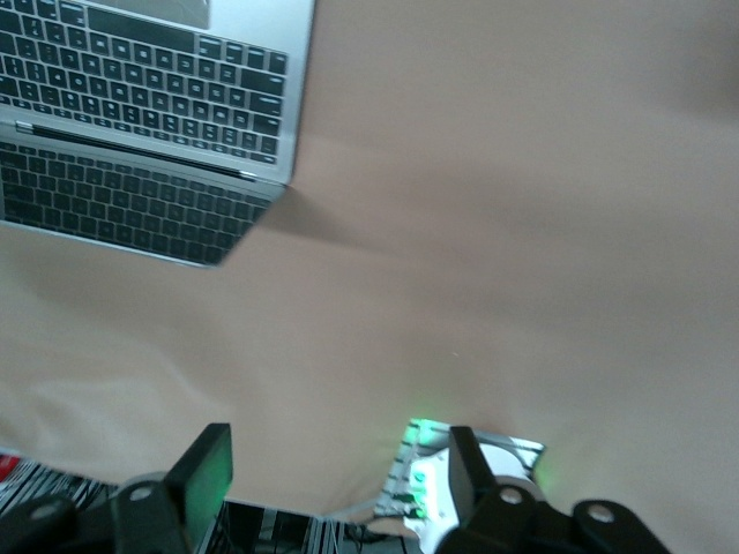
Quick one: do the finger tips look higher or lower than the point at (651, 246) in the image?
Lower.

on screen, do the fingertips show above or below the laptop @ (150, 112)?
Below.

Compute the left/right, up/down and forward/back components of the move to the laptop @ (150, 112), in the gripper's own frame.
Left 195 mm, then up 186 mm, then forward 279 mm.

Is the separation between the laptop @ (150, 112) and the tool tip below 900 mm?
Yes.

